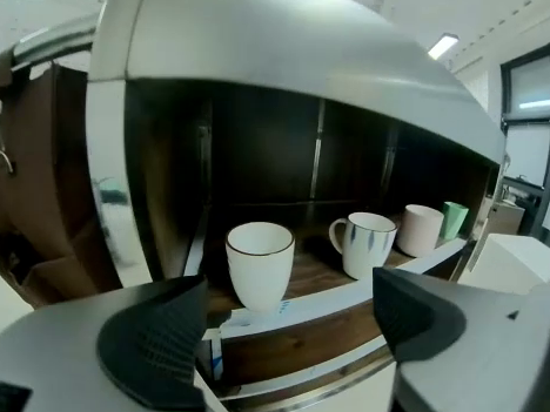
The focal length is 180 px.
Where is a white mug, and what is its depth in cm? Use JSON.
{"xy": [261, 264], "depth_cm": 17.4}
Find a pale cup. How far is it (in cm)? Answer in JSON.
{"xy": [421, 230], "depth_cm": 30.3}
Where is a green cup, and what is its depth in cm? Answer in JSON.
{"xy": [454, 218], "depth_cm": 37.5}
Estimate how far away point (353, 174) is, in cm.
68.0
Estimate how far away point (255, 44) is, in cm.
8.0
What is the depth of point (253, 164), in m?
0.54
